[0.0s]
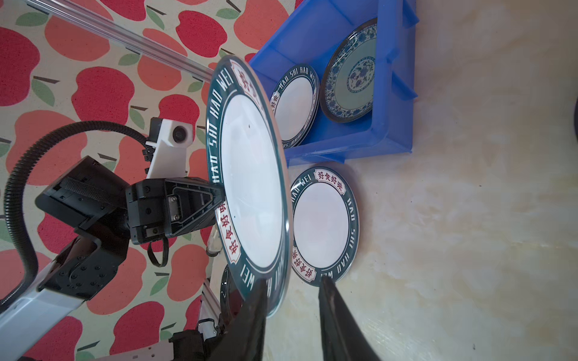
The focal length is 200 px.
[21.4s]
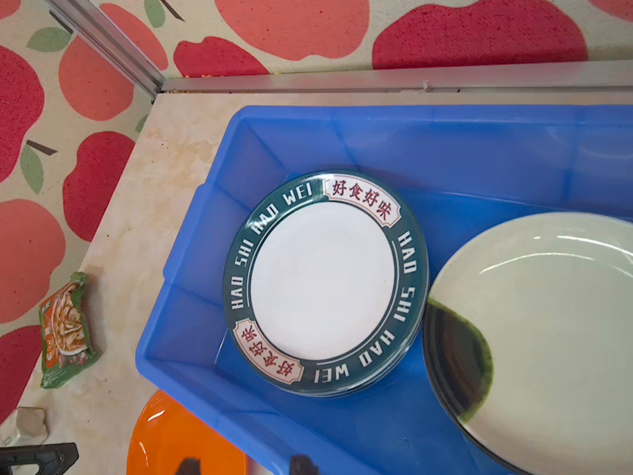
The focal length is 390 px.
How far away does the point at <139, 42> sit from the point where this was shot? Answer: Maybe 58.9 cm.
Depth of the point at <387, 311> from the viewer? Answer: The depth is 30.8 cm.
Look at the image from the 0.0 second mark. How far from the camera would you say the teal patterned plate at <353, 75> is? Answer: The depth is 33.0 cm.
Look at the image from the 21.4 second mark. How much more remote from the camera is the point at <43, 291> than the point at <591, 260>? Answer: 28.8 cm behind.
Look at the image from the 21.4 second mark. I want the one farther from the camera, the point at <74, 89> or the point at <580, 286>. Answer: The point at <74, 89> is further away.
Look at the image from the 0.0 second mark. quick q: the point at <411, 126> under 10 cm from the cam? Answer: No.
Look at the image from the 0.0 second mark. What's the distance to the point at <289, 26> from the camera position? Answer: Somewhere near 36.1 cm.
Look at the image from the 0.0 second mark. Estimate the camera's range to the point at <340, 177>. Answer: It's 30.8 cm away.
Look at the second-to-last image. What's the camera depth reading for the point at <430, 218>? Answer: Close to 22.2 cm.
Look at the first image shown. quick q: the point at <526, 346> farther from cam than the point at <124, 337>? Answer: No.
